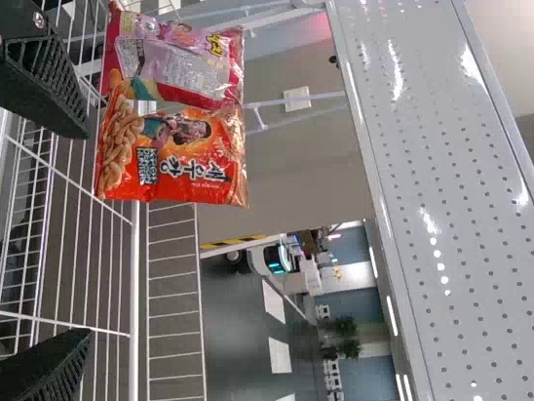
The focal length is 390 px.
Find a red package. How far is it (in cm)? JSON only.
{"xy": [184, 156], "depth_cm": 52.6}
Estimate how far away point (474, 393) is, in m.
0.397
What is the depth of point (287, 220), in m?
2.202
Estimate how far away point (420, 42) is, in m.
0.559
